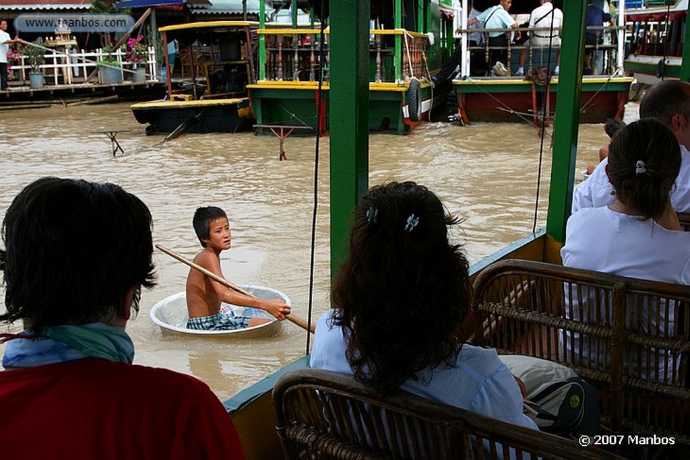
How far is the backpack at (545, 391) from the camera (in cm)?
171.3
